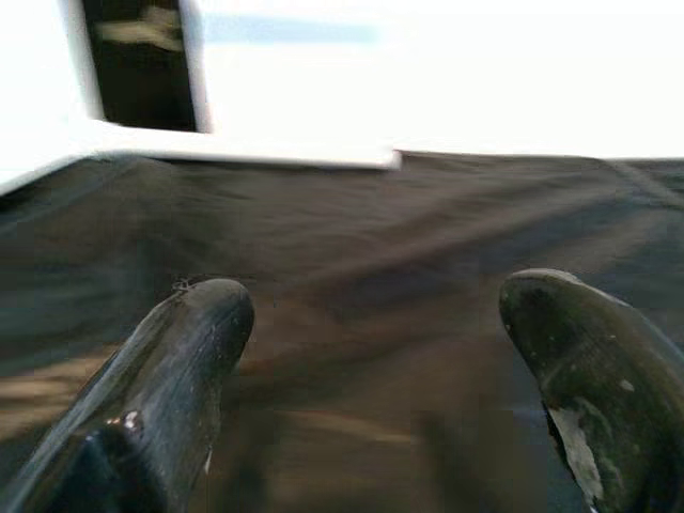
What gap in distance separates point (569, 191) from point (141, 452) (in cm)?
43.9

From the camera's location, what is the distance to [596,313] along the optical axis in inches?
2.86

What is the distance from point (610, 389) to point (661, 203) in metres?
0.413

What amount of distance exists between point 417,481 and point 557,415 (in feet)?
0.392

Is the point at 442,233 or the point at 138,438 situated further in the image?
the point at 442,233

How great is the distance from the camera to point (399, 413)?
215mm

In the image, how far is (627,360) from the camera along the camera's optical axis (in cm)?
6.4

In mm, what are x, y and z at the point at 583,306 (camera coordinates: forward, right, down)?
(76, 43, 10)

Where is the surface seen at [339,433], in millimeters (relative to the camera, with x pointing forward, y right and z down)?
(206, -1, 88)

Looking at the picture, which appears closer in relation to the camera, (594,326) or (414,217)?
(594,326)

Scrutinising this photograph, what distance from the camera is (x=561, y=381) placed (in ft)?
0.258

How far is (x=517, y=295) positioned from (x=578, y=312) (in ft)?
0.054

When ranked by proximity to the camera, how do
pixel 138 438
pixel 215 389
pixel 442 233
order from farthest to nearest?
1. pixel 442 233
2. pixel 215 389
3. pixel 138 438

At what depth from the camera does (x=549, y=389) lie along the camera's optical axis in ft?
0.269

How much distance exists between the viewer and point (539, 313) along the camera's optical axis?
0.281ft

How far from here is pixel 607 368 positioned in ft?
0.221

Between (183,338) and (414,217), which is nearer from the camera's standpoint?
(183,338)

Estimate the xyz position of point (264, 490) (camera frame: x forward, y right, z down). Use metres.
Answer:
(0.177, -0.032, 0.099)

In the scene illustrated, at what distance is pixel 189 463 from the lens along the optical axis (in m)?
0.069

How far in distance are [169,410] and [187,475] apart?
0.049ft

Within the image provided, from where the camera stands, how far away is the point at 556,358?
0.081m

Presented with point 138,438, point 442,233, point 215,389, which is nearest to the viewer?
point 138,438
